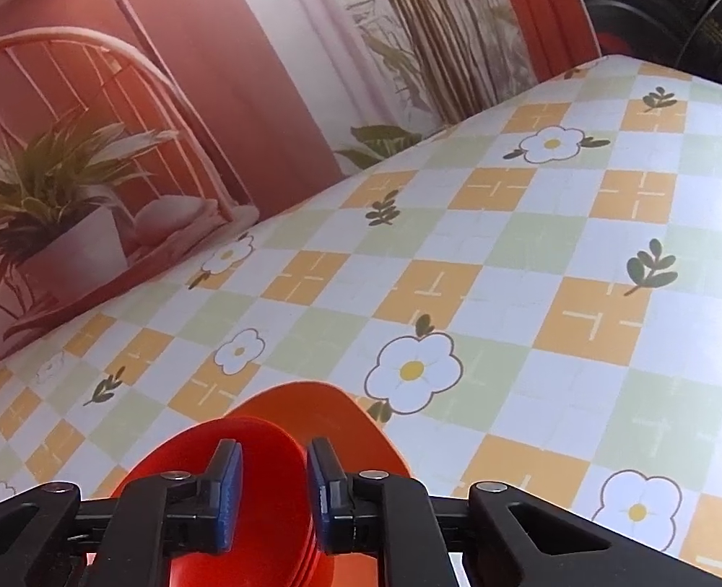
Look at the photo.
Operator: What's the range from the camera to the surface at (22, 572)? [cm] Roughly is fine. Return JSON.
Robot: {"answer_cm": 5}
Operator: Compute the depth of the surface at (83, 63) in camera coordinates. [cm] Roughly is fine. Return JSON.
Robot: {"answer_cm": 48}
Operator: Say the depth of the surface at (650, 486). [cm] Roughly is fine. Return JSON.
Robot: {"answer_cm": 20}
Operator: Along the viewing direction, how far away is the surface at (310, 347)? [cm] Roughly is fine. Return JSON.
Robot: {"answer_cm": 36}
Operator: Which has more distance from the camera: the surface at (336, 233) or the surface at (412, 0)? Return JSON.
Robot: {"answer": "surface at (412, 0)"}
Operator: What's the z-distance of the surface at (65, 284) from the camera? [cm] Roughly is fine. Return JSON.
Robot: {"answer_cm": 61}
